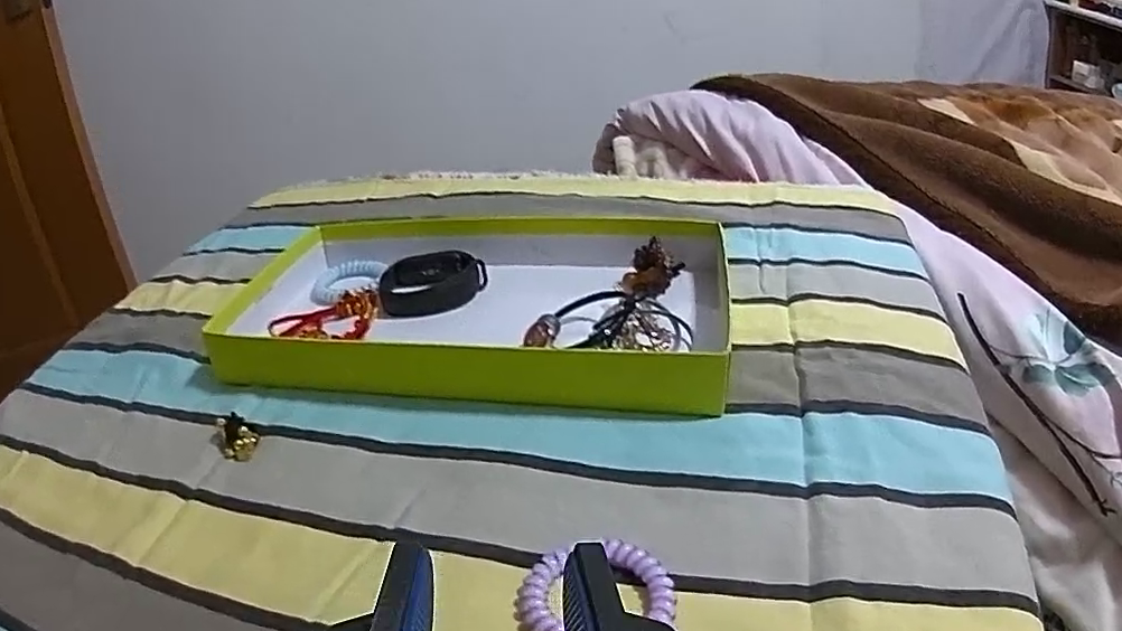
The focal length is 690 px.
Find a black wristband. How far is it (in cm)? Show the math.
Pixel: (419, 285)
Edges: (378, 293), (486, 275)
Apparent size = sqrt((486 - 378)^2 + (293 - 275)^2) = 109 px
True size: about 7.1 cm
Depth = focal length * true size / apparent size = 690 * 7.1 / 109 = 44.9 cm
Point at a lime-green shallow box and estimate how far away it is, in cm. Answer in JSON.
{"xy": [469, 351], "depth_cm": 31.5}
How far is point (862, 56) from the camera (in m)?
1.476
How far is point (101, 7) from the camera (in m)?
1.097
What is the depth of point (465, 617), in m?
0.234
